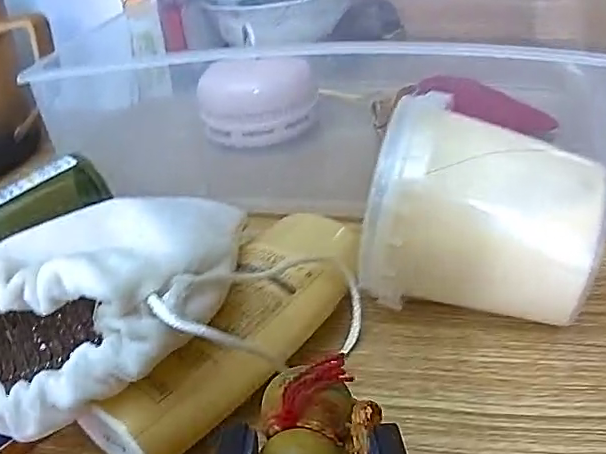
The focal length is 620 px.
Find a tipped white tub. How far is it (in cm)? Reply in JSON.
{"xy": [484, 219], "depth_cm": 16.1}
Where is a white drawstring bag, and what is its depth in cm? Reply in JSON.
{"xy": [74, 309], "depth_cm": 14.1}
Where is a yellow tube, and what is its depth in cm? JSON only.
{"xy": [214, 369], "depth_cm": 16.1}
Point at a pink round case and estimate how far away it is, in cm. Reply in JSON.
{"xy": [256, 99], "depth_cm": 22.0}
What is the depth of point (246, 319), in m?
0.171
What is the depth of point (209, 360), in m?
0.161
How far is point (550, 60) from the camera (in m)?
0.180
